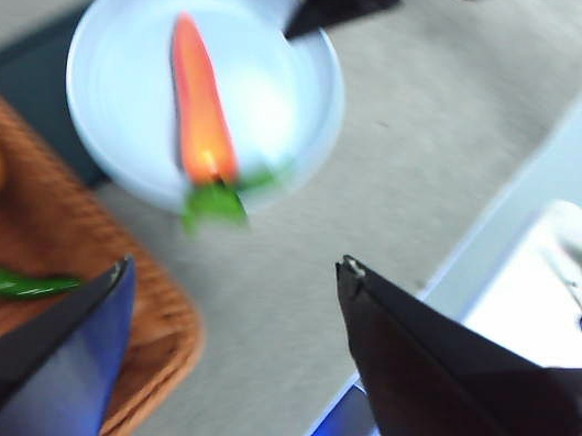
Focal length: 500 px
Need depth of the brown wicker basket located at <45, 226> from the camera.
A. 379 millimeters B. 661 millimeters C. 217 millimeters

A.

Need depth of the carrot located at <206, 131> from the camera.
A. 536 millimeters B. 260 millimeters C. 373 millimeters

C.

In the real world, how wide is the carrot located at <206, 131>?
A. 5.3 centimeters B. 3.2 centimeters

B.

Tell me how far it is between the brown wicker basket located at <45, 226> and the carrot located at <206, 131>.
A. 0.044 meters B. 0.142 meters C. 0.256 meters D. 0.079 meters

B.

